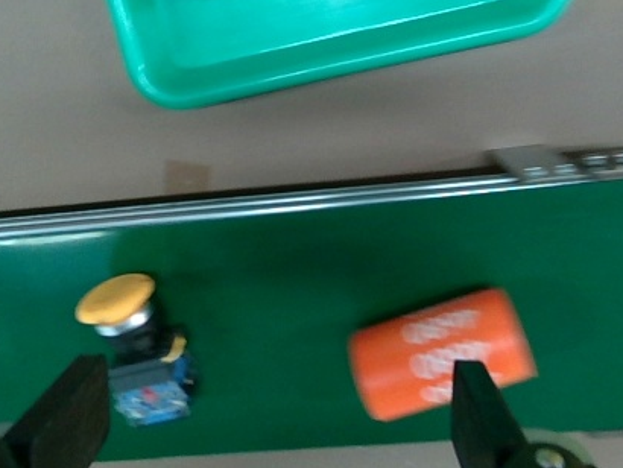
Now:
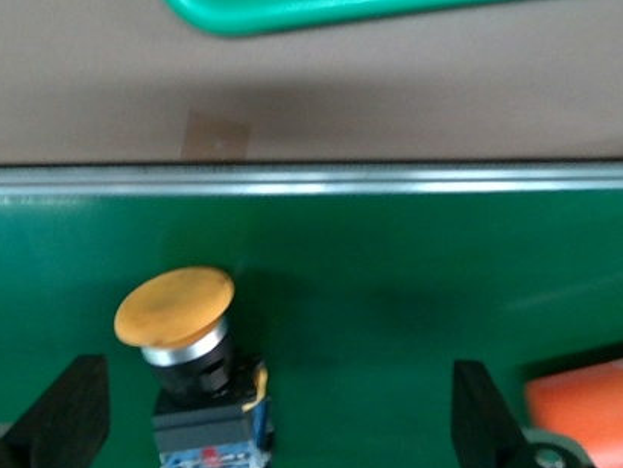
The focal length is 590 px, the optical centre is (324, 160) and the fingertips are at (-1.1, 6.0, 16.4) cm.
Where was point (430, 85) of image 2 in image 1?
[334, 129]
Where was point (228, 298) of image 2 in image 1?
[150, 291]
